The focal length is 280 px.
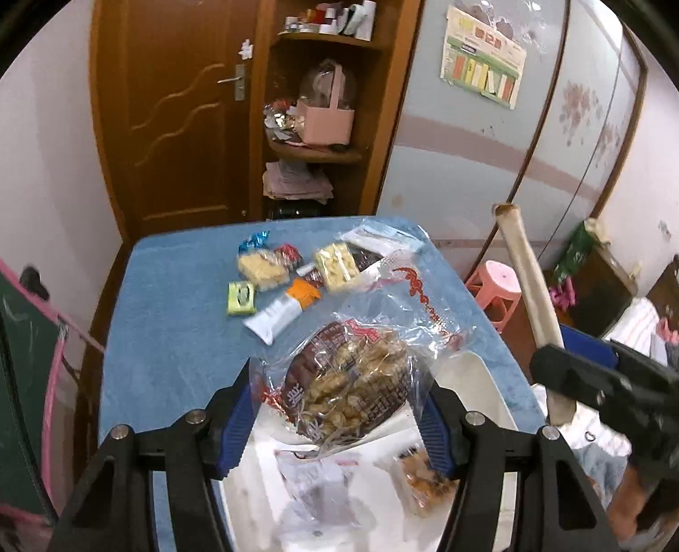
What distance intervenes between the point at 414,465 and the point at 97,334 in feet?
4.569

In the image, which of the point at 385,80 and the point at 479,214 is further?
the point at 479,214

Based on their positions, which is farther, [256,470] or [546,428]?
[256,470]

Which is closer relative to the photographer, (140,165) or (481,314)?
(481,314)

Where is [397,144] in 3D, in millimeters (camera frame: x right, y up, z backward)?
(191, 435, -826)

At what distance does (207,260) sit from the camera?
0.476 metres

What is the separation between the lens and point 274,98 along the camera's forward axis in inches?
43.33

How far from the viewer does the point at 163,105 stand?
3.065 ft

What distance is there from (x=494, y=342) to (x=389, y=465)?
29.5cm

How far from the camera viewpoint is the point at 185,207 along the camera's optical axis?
1.370m

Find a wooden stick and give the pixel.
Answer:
(531, 298)

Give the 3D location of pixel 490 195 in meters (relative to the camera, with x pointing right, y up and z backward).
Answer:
(0.698, 0.379, -1.105)

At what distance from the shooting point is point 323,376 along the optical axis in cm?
9.4

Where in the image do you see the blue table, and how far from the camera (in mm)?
[176, 321], 373 mm

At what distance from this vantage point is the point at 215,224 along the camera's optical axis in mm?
1510

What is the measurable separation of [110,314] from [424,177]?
159.7 centimetres

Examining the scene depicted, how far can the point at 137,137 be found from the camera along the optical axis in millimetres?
983

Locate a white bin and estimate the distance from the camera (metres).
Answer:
[476,384], 0.299 metres

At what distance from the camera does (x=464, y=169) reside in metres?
0.963

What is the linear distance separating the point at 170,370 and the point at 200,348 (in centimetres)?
5.6
